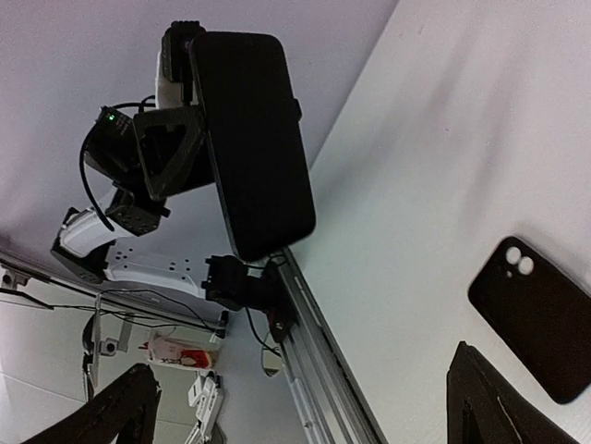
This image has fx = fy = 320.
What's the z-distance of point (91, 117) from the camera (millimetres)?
Roughly 561 millimetres
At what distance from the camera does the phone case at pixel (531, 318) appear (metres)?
Roughly 0.205 metres
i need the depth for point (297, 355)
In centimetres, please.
Roughly 49.4 centimetres
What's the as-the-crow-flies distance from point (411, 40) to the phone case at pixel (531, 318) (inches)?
Roughly 20.4 inches
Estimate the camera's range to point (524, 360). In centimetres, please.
Roughly 19.6 centimetres
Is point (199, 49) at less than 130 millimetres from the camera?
No
